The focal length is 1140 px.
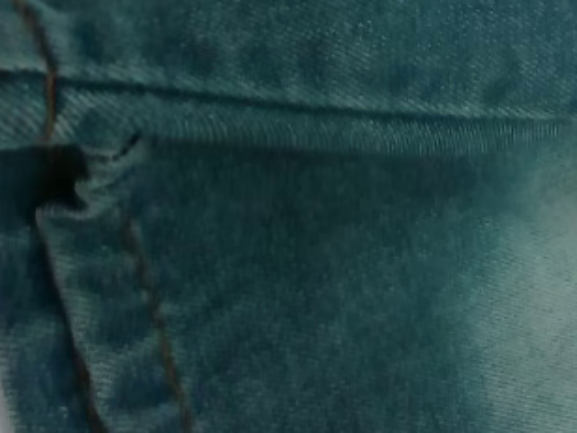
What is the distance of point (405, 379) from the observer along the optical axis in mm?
211

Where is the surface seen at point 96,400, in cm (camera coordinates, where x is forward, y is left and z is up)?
(17.3, 2.9, -2.8)

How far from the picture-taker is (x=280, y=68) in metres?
0.166

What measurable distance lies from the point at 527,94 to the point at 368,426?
0.067 meters

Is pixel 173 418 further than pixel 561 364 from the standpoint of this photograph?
No

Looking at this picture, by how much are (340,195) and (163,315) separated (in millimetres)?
44

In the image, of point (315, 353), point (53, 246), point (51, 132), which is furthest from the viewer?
point (315, 353)

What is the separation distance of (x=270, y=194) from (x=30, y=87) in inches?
2.56

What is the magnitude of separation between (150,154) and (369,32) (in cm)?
4.0

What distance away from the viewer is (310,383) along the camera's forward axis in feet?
0.643

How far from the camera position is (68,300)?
0.171 meters

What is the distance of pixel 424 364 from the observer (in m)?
0.215

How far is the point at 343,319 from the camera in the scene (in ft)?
0.666

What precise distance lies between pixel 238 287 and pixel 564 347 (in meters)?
0.087

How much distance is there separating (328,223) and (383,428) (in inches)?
1.49

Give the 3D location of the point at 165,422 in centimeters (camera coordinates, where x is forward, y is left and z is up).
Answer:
(17.8, 1.9, -3.2)

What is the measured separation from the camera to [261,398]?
189 mm

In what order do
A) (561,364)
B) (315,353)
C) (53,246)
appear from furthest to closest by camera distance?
(561,364), (315,353), (53,246)

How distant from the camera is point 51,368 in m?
0.170

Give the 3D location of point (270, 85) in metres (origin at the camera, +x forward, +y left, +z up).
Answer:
(0.164, 0.003, 0.019)

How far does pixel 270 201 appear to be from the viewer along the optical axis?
196mm

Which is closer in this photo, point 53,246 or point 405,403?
point 53,246

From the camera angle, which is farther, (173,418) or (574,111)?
(574,111)
